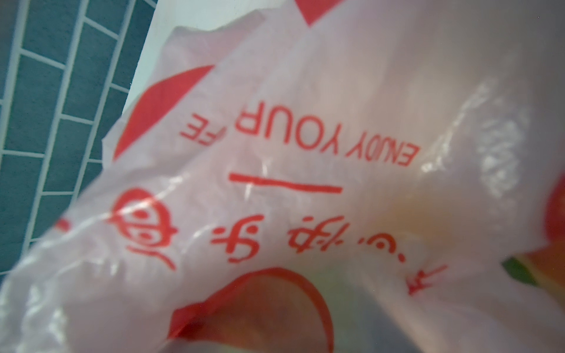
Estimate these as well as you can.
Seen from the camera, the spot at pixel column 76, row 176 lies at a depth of 332 millimetres.
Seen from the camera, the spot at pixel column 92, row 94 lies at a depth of 290 millimetres.
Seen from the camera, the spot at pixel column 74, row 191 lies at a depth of 341 millimetres.
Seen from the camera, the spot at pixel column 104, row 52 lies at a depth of 276 millimetres.
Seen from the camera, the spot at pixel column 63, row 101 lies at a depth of 273 millimetres.
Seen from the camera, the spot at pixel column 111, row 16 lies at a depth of 263 millimetres.
